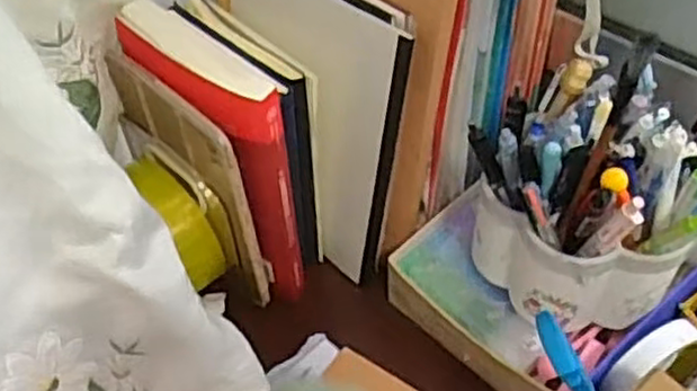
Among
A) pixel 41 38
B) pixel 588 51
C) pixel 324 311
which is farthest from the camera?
pixel 324 311

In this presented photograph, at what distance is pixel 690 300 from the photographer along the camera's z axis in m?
0.604

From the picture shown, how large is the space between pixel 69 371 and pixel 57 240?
0.090m

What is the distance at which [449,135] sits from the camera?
0.620 metres

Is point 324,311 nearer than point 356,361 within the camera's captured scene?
No

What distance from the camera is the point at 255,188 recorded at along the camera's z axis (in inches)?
22.97

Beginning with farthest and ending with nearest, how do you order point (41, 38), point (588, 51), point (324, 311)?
point (324, 311), point (588, 51), point (41, 38)

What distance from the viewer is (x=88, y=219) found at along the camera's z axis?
498mm

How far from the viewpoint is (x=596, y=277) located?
1.804ft

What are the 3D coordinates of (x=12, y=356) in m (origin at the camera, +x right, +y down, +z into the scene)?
(-0.212, 0.102, 0.507)

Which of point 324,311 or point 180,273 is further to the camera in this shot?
point 324,311

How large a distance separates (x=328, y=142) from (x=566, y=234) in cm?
20.2

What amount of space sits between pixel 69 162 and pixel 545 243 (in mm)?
306

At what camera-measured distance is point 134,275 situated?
20.28 inches

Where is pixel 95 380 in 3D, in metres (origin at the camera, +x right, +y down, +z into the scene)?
(-0.170, 0.124, 0.543)

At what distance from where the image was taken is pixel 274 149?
1.805 feet

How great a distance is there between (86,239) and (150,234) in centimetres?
4.5

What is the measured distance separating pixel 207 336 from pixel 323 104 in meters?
0.202

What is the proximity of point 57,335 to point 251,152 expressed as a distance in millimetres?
174

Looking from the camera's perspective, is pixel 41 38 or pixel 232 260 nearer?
pixel 41 38

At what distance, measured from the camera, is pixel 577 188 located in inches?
20.59

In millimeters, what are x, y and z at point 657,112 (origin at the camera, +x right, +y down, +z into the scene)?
(203, -55, 539)

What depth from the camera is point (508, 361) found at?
58.2 cm
